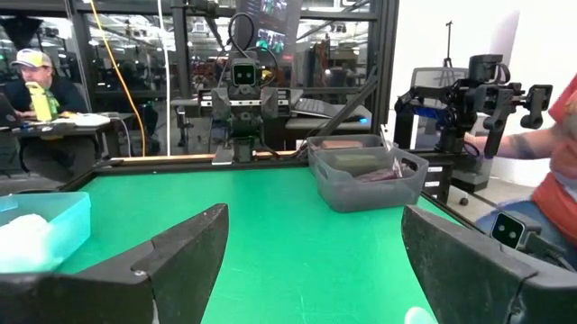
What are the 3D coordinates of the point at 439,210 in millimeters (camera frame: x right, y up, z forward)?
(273, -83, 534)

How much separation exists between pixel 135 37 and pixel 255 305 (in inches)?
141.28

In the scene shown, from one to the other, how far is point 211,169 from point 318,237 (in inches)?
15.39

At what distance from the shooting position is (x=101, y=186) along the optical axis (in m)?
0.640

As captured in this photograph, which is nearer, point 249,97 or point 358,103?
point 249,97

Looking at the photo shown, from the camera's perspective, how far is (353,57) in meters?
3.260

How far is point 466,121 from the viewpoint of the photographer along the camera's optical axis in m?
0.796

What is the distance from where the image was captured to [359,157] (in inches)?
25.28

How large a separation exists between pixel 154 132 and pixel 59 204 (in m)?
2.812

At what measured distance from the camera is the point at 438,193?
33.91 inches

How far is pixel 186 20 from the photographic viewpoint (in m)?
1.078

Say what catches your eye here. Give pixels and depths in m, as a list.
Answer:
- desk (79, 129): 1.749 m

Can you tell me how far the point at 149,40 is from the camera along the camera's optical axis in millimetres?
3153

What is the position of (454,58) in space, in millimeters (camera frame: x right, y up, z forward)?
(1893, 1238, 3343)

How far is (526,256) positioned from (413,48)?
378.0 cm

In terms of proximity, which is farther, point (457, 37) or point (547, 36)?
point (457, 37)

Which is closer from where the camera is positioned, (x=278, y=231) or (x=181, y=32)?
(x=278, y=231)

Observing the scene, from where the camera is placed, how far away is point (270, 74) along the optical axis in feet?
1.939
